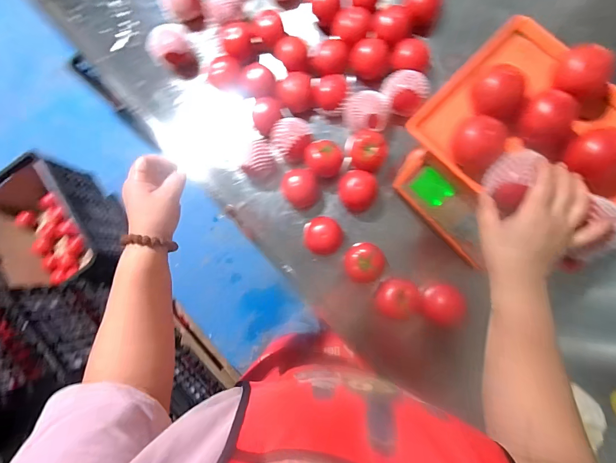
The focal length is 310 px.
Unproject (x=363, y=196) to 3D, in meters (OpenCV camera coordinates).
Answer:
(0.095, -0.060, 0.542)

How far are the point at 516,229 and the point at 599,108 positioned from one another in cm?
25.2

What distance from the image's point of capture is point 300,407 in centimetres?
27.8

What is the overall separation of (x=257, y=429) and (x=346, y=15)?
25.52 inches

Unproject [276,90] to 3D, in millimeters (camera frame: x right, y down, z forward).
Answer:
(-58, -262, 583)

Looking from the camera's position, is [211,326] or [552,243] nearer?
[552,243]

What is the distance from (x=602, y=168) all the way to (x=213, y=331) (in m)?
1.381

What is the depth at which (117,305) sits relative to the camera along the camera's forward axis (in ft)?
1.180

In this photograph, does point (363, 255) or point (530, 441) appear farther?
point (363, 255)

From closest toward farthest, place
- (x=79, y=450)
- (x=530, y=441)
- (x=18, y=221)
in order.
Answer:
(x=79, y=450) → (x=530, y=441) → (x=18, y=221)

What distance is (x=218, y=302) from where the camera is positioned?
55.83 inches

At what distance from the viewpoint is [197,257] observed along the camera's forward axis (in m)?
1.417

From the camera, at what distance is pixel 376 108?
55.2 cm

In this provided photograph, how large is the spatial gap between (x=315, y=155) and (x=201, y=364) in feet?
3.316

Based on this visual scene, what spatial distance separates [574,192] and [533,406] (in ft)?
0.771

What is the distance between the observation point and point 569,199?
351 millimetres

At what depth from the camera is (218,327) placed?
1.405 m

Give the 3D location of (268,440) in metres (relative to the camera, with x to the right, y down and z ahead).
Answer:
(-0.030, 0.159, 0.239)

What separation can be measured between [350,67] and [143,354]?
578 mm

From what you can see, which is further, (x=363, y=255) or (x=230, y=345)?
(x=230, y=345)

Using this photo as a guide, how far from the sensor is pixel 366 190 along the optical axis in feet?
1.773

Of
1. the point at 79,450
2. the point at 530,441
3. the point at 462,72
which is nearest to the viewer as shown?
the point at 79,450

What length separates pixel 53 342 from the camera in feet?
2.552
